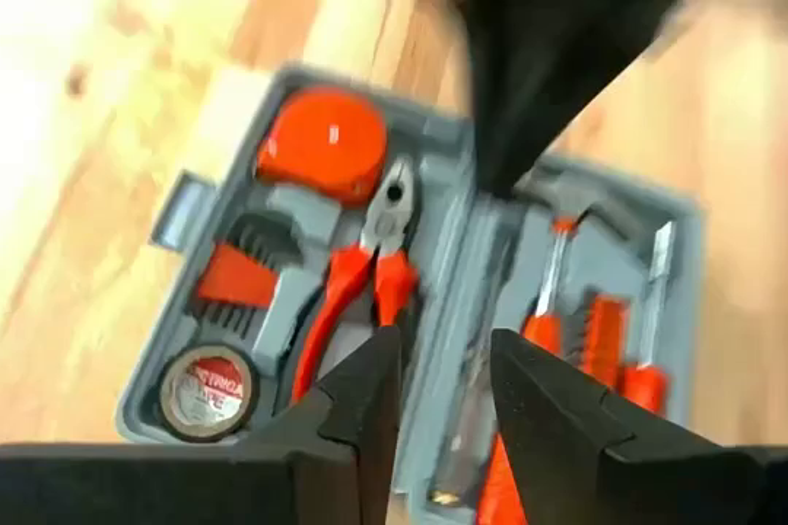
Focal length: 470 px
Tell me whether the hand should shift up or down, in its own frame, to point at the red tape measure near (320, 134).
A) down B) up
B) up
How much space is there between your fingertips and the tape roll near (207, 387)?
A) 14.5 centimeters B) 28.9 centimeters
A) 14.5 centimeters
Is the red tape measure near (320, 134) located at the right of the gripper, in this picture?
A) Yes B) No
B) No
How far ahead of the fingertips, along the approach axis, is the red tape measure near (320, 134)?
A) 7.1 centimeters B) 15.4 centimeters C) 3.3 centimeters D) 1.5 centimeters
B) 15.4 centimeters
